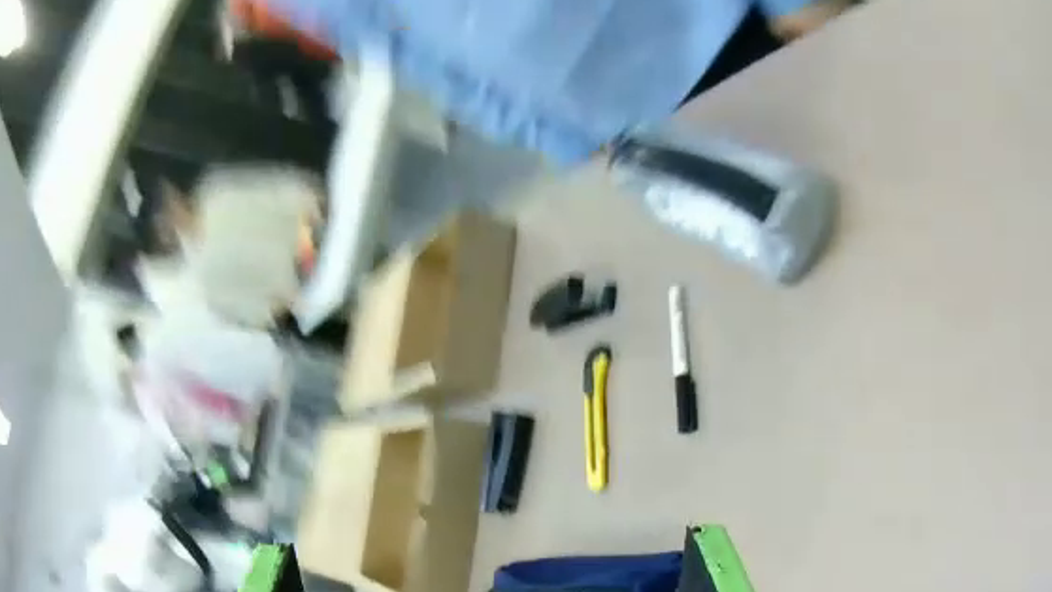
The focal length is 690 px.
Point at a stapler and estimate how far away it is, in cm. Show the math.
Location: (511, 460)
Edge pixels: (501, 514), (514, 411)
Apparent size = sqrt((514 - 501)^2 + (514 - 411)^2) = 104 px
Actual size: about 11.8 cm
Distance = focal length * actual size / apparent size = 690 * 11.8 / 104 = 78.3 cm
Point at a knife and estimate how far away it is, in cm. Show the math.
Location: (598, 421)
Edge pixels: (593, 491), (598, 346)
Apparent size = sqrt((598 - 593)^2 + (491 - 346)^2) = 145 px
Actual size: about 14.6 cm
Distance = focal length * actual size / apparent size = 690 * 14.6 / 145 = 69.5 cm
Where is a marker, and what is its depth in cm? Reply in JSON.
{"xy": [681, 357], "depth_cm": 56.2}
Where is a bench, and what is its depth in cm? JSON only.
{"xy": [904, 421], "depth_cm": 35.8}
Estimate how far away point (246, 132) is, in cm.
504.0
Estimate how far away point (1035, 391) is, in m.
0.276
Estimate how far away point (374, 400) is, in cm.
105.1
